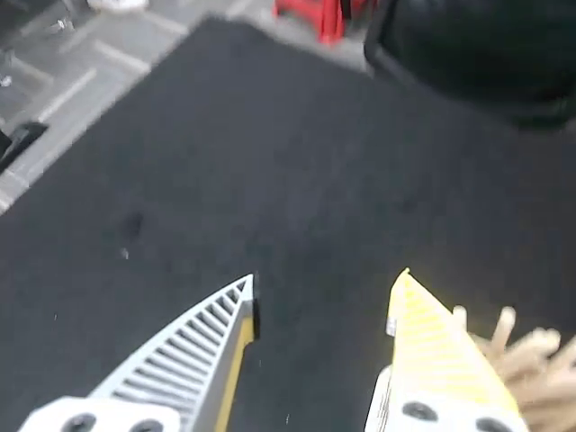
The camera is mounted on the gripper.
Question: The surface at column 463, row 135 — depth? Tell me briefly.
Answer: Estimated at 17.7 inches.

Question: The surface at column 286, row 76 — depth? Tell me briefly.
Answer: Estimated at 19.8 inches.

Question: The surface at column 64, row 326 — depth? Tell me briefly.
Answer: Estimated at 15.1 inches.

Question: The surface at column 40, row 383 — depth? Tell me briefly.
Answer: Estimated at 14.3 inches.

